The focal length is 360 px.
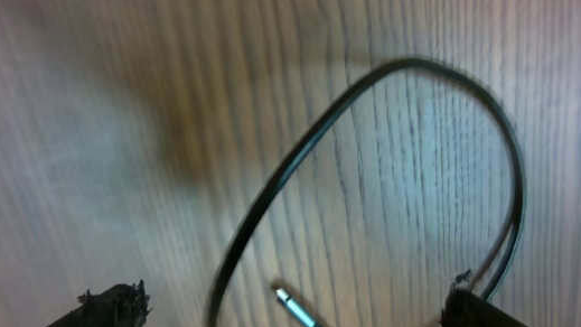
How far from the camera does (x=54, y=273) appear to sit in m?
0.158

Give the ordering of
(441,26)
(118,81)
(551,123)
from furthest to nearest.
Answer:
(551,123), (441,26), (118,81)

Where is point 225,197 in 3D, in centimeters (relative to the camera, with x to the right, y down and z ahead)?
(-3.0, 1.6, 16.6)

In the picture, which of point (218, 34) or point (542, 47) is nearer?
point (218, 34)

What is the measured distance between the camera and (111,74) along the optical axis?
145 mm

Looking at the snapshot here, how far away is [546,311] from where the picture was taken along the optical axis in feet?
0.753

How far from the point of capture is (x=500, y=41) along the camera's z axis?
0.177m

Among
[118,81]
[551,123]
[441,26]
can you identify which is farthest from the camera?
[551,123]

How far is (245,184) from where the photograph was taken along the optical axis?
167 millimetres

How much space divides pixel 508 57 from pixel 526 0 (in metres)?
0.027

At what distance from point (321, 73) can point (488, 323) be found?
0.118 meters

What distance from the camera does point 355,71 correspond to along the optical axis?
0.165 meters

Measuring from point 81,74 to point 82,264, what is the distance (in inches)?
3.22

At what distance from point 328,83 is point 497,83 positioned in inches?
3.54

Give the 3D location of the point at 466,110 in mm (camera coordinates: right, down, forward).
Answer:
(89, -27, 182)

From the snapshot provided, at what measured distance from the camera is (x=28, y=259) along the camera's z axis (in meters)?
0.154

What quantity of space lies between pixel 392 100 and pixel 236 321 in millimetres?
134

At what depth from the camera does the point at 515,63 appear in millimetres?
182

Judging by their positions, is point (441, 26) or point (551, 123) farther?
point (551, 123)

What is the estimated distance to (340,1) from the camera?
15.6cm

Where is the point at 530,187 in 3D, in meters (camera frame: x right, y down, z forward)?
(0.136, 0.014, 0.202)

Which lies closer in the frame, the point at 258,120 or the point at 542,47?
the point at 258,120

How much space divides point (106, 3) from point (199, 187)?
0.080 meters
